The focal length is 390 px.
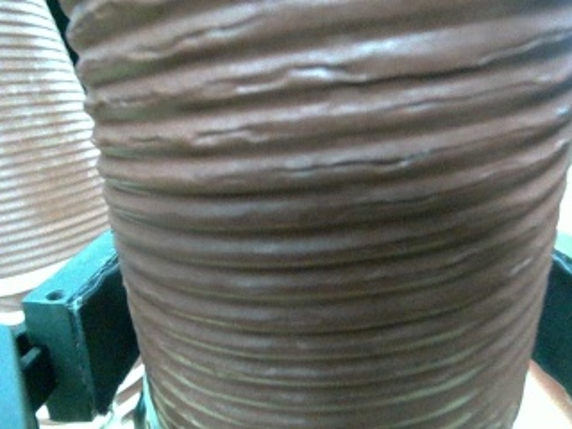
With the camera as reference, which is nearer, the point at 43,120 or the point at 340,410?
the point at 340,410

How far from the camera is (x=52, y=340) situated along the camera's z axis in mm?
65

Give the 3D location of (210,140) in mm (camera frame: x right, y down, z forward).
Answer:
(-8, -8, 44)

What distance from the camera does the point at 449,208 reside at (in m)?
0.046

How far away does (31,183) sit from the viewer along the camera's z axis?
14.5 cm

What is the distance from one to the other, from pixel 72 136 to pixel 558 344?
0.551ft

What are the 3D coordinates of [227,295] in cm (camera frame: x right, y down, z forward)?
(-0.7, 1.0, 4.9)

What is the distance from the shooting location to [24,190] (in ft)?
0.474

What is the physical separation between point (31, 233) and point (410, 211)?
15.0 centimetres

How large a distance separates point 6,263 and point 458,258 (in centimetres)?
16.0

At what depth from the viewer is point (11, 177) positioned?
143 mm

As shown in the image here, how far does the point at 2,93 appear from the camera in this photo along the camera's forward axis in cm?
13.9

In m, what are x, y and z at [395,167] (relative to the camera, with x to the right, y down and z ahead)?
(0.012, -0.005, 0.043)

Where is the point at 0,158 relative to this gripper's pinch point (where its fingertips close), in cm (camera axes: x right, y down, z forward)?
(-11.4, -2.7, 2.8)

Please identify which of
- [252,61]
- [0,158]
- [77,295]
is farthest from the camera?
[0,158]

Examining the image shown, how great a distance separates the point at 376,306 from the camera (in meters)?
0.048

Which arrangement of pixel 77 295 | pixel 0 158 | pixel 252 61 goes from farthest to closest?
pixel 0 158, pixel 77 295, pixel 252 61

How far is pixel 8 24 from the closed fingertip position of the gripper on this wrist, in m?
0.135

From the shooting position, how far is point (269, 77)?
4.1 centimetres

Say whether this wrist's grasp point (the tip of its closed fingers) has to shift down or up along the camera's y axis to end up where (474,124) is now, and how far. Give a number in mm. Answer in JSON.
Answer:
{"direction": "up", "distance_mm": 17}

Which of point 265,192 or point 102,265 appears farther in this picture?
point 102,265

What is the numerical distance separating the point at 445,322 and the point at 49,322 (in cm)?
6.2

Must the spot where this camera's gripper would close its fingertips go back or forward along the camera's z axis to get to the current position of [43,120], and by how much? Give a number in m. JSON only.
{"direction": "forward", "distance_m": 0.034}

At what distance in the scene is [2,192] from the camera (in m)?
0.142

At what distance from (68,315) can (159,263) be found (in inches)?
0.94
